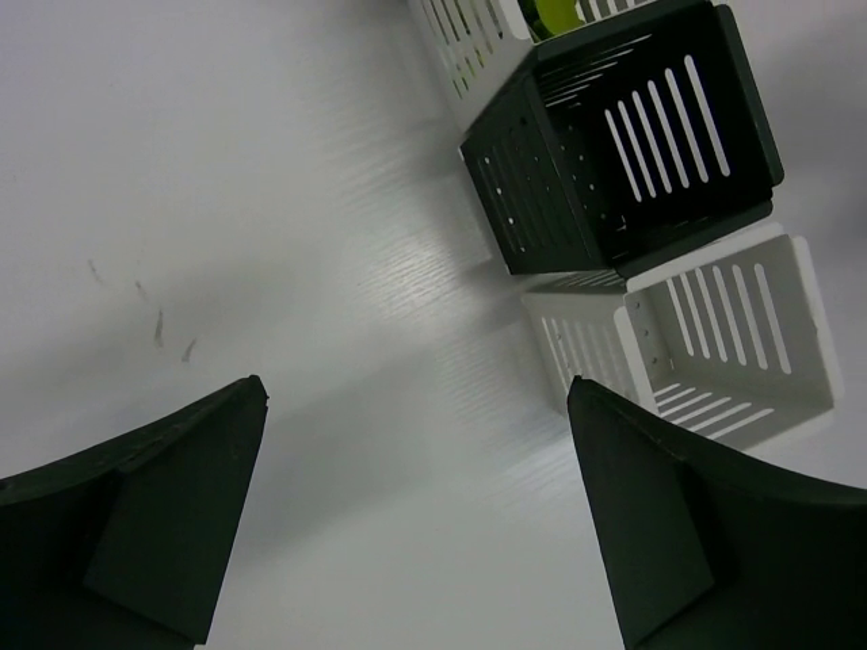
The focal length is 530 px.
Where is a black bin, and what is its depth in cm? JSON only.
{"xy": [621, 155], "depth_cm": 27.5}
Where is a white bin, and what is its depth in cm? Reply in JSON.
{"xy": [714, 339], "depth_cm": 26.7}
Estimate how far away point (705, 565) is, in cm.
7.6
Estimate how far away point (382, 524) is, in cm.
28.5
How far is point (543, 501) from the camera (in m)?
0.301
